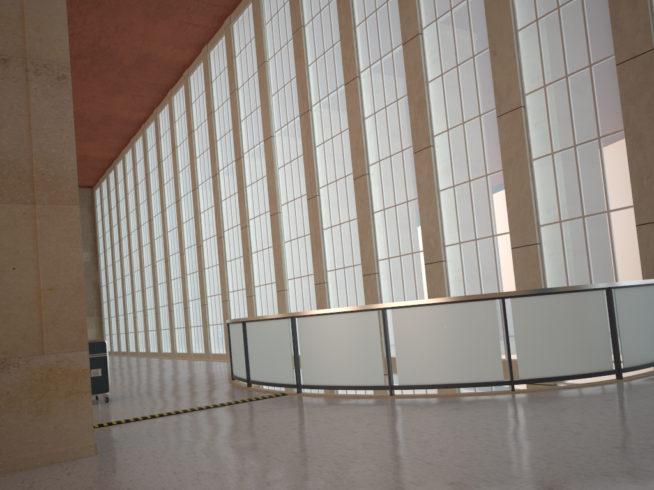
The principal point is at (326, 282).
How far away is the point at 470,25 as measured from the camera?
15.7m

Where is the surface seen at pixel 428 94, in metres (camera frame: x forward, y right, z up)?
(17.16, 3.09, 5.69)

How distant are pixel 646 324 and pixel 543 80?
6576 millimetres

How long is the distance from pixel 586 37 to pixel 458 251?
246 inches

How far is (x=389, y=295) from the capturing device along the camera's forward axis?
19237 mm

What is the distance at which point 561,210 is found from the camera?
13.6 m

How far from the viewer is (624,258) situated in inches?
487

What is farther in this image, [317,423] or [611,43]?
[611,43]

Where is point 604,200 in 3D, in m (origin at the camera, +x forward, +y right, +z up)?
(12.68, 6.23, 1.84)

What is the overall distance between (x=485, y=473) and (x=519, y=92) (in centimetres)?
1157

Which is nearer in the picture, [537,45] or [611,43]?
[611,43]

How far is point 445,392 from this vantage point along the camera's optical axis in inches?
668

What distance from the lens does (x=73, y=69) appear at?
33.2 metres

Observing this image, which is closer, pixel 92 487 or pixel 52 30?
pixel 92 487

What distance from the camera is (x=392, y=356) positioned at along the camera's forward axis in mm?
19238

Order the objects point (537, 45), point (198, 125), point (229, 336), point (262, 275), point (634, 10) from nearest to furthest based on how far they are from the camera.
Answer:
point (634, 10) < point (537, 45) < point (229, 336) < point (262, 275) < point (198, 125)

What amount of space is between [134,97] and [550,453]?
38.2 meters

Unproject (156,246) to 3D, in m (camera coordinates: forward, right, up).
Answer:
(41.89, -12.66, 2.63)

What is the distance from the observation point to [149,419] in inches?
417

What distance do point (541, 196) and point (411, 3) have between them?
25.6 ft

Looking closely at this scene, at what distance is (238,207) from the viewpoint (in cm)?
2927

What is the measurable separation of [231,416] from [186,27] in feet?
84.5

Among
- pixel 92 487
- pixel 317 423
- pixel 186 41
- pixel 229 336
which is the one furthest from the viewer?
pixel 186 41
